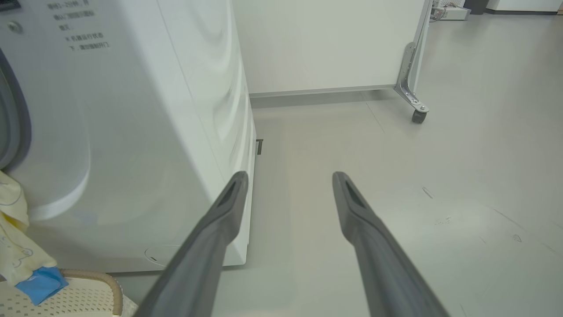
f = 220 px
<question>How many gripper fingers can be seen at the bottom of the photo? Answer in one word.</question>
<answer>Two</answer>
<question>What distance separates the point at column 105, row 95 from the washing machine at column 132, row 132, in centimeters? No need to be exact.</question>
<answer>4</answer>
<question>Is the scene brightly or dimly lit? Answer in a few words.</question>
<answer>Fairly bright, with soft, even light.</answer>
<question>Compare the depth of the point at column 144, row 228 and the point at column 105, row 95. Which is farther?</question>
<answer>point at column 144, row 228</answer>
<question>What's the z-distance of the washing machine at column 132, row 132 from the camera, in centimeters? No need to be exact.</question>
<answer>19</answer>
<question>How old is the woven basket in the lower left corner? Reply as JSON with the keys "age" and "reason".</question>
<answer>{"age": null, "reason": "The photo doesn't show how old the basket is."}</answer>
